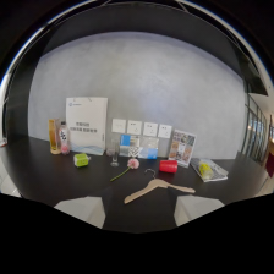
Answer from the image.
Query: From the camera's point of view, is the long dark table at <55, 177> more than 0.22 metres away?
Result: Yep
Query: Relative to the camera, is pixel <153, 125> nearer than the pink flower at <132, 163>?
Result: Nope
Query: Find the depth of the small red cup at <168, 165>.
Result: 0.520 metres
